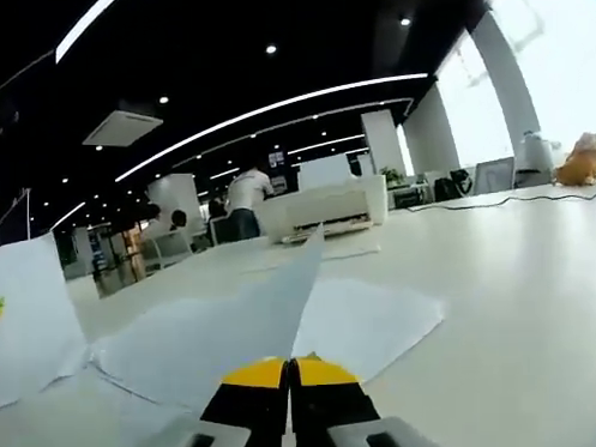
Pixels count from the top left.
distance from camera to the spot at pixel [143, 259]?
Approx. 120.0 inches.
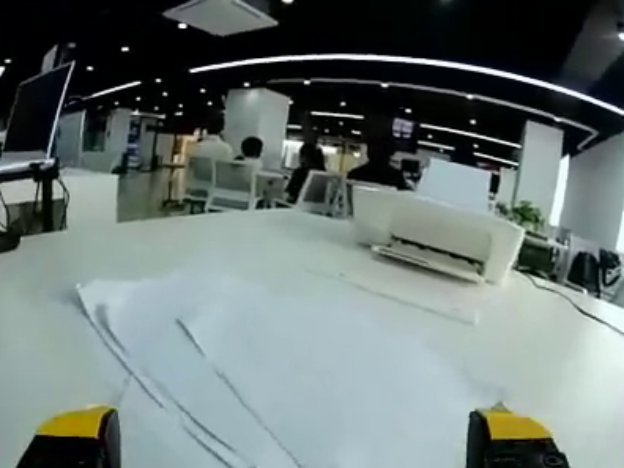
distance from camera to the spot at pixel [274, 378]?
Approx. 10.1 inches.
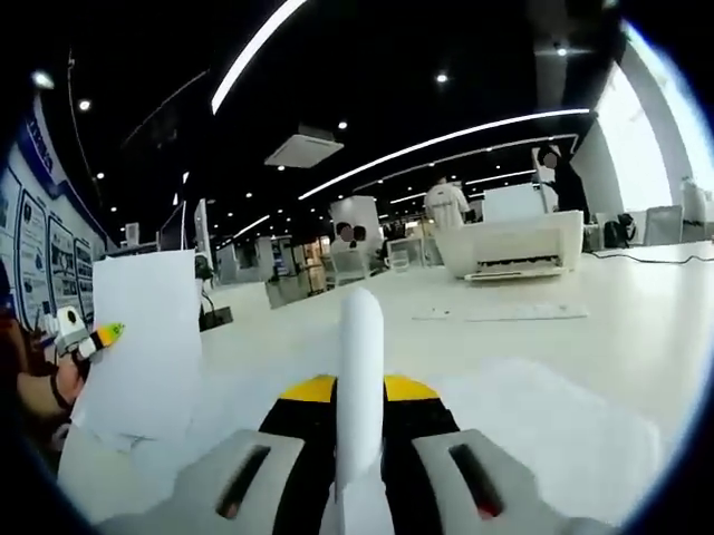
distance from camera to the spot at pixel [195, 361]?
Approx. 9.6 inches.
